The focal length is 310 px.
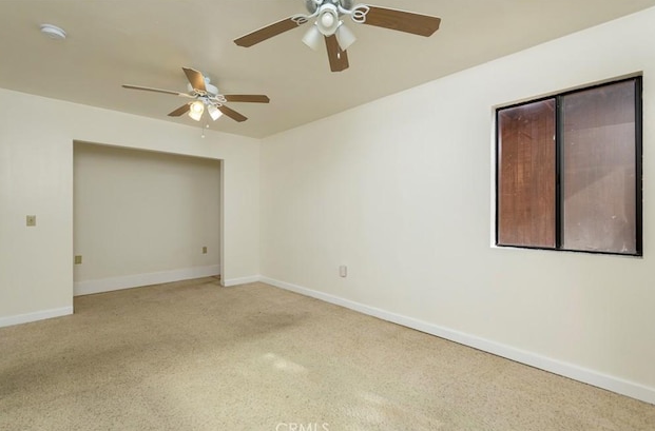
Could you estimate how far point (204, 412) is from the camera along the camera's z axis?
181 cm

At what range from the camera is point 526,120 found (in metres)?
2.55

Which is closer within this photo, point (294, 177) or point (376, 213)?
point (376, 213)

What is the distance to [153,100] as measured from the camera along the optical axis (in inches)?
135

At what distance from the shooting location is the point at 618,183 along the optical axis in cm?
212

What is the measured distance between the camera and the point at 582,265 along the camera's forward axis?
2173 millimetres

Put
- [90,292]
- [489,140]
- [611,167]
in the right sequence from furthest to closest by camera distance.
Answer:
[90,292] → [489,140] → [611,167]

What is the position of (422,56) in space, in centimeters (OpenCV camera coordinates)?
(78, -130, 251)

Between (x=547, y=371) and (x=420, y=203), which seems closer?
(x=547, y=371)

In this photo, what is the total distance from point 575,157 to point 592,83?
52 centimetres

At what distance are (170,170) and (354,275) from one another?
3.79 metres

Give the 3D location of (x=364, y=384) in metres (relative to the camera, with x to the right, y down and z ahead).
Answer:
(0.26, 1.17, 2.12)

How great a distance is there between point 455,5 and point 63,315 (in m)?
4.83

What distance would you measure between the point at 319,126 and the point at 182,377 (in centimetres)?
325

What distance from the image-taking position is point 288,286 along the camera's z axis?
4675 millimetres

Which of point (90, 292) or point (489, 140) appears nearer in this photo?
point (489, 140)

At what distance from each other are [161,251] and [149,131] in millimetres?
2129

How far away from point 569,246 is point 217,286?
4.52 m

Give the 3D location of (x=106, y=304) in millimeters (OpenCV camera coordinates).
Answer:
(-2891, 1158, 3980)

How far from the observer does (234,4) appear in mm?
1879

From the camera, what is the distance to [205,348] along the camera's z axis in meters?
2.66

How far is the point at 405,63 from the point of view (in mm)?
2635

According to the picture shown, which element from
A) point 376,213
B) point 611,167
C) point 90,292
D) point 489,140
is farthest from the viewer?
point 90,292
